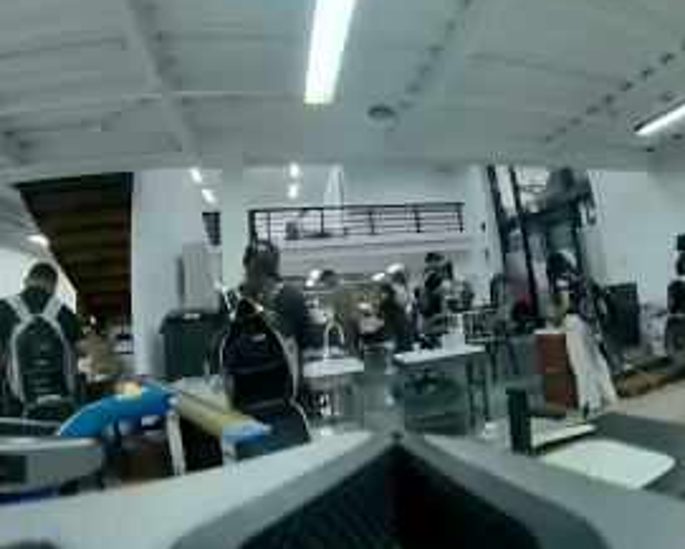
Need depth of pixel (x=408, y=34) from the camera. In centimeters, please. 215.9 cm
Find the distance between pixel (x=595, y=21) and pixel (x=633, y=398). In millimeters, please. 3335 mm
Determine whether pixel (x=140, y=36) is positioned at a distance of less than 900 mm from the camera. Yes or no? No
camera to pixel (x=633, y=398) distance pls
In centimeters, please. 296.0 cm
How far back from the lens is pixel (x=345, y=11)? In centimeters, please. 156.6 cm
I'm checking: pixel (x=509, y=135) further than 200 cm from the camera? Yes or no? Yes
